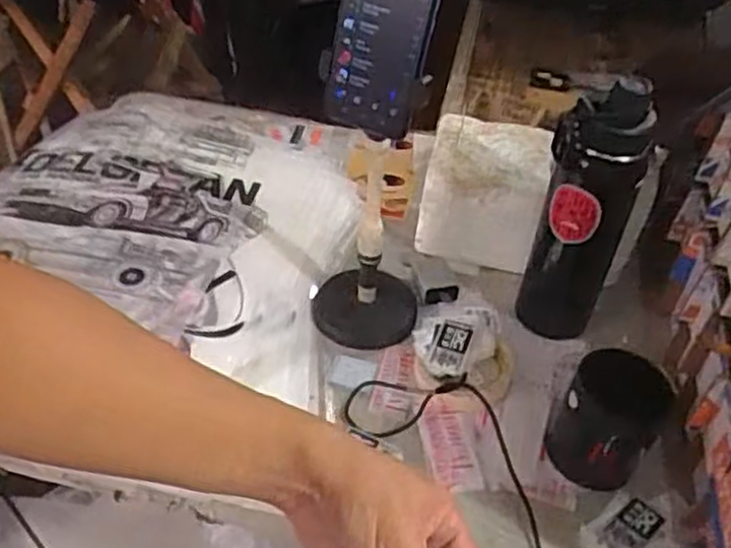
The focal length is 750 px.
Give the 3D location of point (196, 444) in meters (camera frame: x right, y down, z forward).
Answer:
(-0.090, 0.092, 0.400)

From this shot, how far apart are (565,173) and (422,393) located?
24.2 centimetres

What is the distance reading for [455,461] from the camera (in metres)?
0.66

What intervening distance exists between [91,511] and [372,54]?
2.290ft

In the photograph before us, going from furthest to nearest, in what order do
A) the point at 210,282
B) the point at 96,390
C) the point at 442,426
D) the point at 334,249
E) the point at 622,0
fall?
the point at 622,0 → the point at 334,249 → the point at 210,282 → the point at 442,426 → the point at 96,390

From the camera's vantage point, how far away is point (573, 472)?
664 millimetres

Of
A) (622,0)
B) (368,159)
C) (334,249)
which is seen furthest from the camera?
(622,0)

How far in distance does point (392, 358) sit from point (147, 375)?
0.39 meters

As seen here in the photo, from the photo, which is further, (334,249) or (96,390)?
(334,249)

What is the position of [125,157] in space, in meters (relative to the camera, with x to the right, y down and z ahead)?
(-0.307, -0.149, 0.956)

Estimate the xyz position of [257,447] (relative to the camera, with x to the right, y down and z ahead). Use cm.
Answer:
(-5.9, 9.5, 40.9)

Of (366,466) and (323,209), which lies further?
(323,209)

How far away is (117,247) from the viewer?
822 mm

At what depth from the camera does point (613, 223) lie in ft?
2.38

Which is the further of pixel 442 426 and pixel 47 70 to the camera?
pixel 47 70

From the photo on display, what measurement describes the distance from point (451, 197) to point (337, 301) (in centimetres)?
17.3

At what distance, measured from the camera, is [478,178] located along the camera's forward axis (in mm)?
805

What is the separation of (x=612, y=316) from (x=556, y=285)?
0.09 meters

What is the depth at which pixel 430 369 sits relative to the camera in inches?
28.47

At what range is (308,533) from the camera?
0.43 meters

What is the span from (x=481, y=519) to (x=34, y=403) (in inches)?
15.18

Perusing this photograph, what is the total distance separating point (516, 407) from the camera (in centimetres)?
72.9

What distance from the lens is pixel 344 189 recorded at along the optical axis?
96.9cm
